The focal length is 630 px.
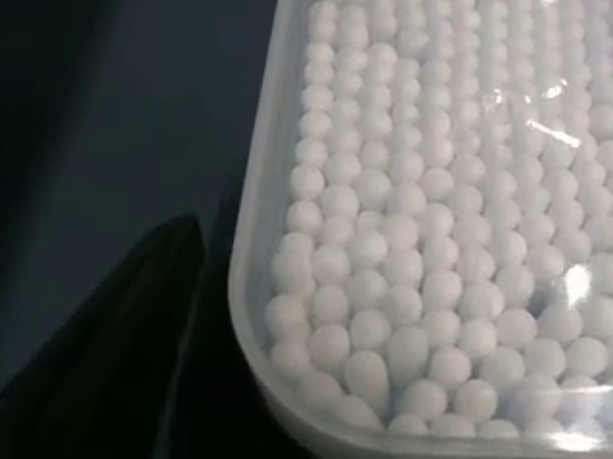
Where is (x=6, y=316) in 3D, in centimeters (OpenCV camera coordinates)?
(-7.1, 2.1, 16.1)

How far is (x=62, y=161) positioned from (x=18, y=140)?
0.048 feet

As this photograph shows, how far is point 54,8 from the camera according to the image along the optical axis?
0.691ft

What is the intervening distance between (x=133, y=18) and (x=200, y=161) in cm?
5.9

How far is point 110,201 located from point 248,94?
4.9 cm

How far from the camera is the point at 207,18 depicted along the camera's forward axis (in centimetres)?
20.4

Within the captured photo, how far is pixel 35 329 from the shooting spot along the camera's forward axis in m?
0.159

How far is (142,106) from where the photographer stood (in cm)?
19.0

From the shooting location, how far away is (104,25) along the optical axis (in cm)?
20.6

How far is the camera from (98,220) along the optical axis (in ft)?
0.566

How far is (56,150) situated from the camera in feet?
0.605

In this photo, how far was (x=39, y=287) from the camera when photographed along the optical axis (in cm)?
16.4

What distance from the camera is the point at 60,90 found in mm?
194

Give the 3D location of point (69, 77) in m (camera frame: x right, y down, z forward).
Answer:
(-0.067, -0.044, 0.197)

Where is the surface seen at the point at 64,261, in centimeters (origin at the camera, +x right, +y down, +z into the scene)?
(-6.0, 0.8, 16.8)
